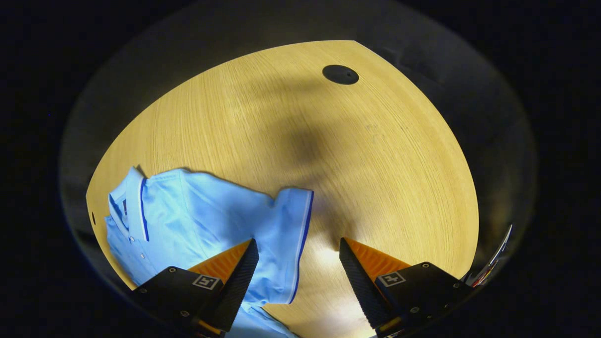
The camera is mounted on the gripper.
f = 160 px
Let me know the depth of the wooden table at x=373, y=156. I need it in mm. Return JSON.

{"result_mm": 161}

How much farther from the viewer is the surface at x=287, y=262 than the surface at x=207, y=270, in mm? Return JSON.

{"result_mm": 58}

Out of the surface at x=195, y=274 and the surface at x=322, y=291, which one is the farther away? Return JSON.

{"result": "surface at x=322, y=291"}

